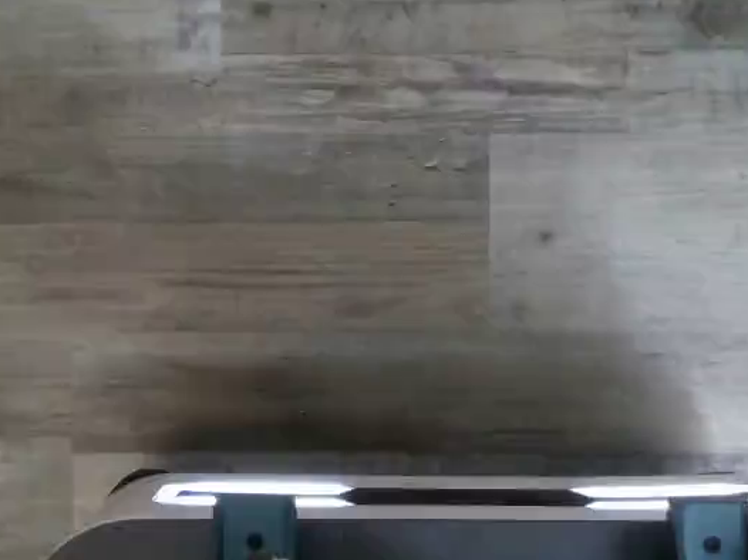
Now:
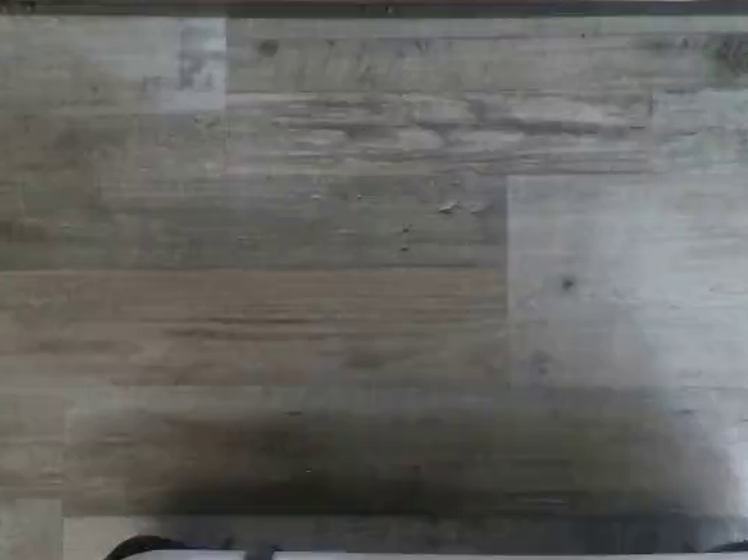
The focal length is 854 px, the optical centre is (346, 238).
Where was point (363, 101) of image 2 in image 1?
[353, 62]
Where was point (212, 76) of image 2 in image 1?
[209, 37]
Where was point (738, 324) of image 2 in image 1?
[705, 274]
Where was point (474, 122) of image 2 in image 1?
[459, 83]
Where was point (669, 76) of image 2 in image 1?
[644, 38]
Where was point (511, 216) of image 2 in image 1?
[493, 172]
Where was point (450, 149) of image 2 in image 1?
[435, 109]
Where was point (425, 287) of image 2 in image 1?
[412, 240]
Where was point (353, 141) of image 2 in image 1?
[343, 100]
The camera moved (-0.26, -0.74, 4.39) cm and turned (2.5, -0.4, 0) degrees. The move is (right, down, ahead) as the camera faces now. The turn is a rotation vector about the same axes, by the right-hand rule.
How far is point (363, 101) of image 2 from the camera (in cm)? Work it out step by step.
Match in image 1: (353, 62)
Lens distortion: small
Corrected for the turn = (353, 62) rotated by (-2.5, 0.4, 0) degrees = (359, 101)
Disparity in x = 359 - 363 = -4 px, too small to triangulate
Depth by eye: about 76.1 cm
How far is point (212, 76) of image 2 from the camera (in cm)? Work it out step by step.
Match in image 1: (209, 37)
Lens distortion: small
Corrected for the turn = (209, 37) rotated by (-2.5, 0.4, 0) degrees = (216, 76)
Disparity in x = 216 - 212 = 4 px, too small to triangulate
Depth by eye: about 76.7 cm
